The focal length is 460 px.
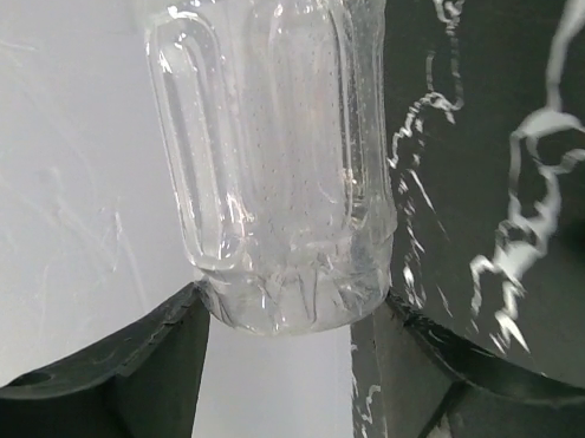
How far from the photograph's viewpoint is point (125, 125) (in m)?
0.23

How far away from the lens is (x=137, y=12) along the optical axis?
21.2 cm

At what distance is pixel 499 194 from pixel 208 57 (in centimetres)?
10.0

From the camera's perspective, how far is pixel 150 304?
26.7cm

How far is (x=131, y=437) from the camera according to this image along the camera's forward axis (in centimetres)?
7.8

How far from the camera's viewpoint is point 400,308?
112 millimetres

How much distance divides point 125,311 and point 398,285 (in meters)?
0.15

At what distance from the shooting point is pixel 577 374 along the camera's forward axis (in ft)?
0.45

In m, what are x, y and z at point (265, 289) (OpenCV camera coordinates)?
(-0.008, 0.021, 0.135)

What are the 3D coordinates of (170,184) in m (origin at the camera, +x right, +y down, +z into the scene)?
(-0.065, -0.018, 0.246)

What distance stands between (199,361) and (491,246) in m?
0.10

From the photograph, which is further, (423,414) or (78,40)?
(78,40)

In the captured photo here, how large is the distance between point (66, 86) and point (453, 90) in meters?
0.17

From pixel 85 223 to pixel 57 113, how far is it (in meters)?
0.06

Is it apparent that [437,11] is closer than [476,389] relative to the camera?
No

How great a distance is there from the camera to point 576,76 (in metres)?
0.12

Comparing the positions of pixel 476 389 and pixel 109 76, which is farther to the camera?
pixel 109 76

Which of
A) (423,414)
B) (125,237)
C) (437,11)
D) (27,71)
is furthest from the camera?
(125,237)

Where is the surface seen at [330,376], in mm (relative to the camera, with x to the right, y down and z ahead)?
(27, 110, 320)

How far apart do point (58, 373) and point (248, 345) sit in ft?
0.77

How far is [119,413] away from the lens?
2.87 inches

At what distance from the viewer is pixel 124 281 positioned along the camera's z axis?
0.26 m

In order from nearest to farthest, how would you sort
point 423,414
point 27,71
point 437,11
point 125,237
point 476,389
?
point 476,389
point 423,414
point 437,11
point 27,71
point 125,237
